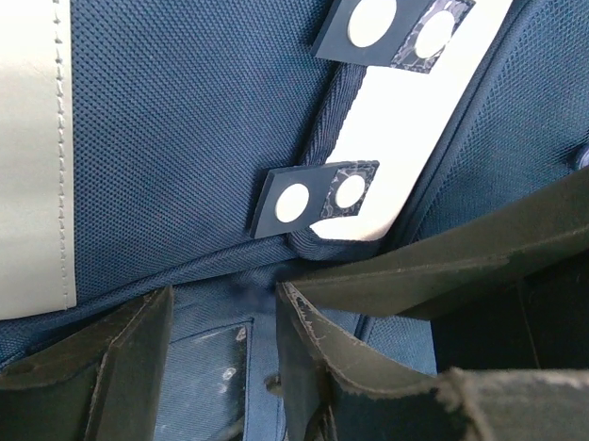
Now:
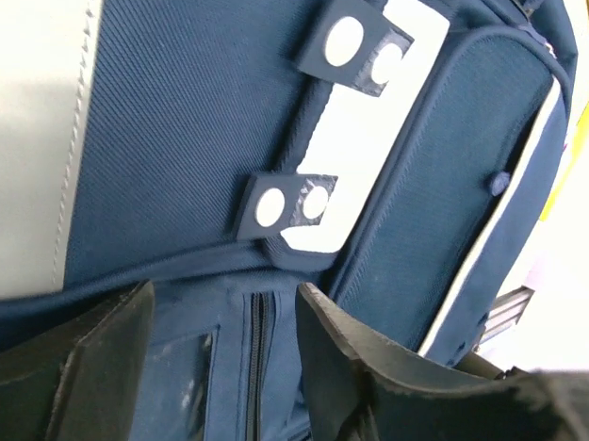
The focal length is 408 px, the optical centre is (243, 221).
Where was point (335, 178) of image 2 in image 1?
[374, 163]
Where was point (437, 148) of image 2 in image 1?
[505, 122]
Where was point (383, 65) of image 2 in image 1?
[429, 34]
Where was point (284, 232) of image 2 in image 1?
[314, 225]
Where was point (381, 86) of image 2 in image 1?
[430, 60]
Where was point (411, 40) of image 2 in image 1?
[470, 3]
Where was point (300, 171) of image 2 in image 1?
[329, 161]
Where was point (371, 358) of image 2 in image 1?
on the gripper
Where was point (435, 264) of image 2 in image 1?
hidden
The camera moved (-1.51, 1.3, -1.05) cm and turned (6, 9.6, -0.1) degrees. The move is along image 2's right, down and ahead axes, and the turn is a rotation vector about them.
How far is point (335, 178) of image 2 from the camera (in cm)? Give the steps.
Match in image 1: (374, 163)
Lens distortion: small
Corrected for the turn = (374, 163) rotated by (-6, -9.6, 0.1) degrees = (301, 208)
Shift in x = 301 - 335 = -34 px
Pixels from centre = 301 - 243 = 58 px
Depth = (focal length × move right - pixels from centre × move ahead) / shift = (408 × (-1.51) - 58 × (-1.05)) / (-34) = (-616.08 - (-60.9)) / (-34) = -555.18 / (-34) = 16.3 cm
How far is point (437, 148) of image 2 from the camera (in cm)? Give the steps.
Match in image 1: (505, 122)
Lens distortion: small
Corrected for the turn = (505, 122) rotated by (-6, -9.6, 0.1) degrees = (413, 173)
Shift in y = 173 - 148 = 25 px
Pixels from centre = 173 - 221 = -48 px
Depth = (focal length × move down - pixels from centre × move ahead) / shift = (408 × 1.3 - (-48) × (-1.05)) / 25 = (530.4 - 50.4) / 25 = 480 / 25 = 19.2 cm
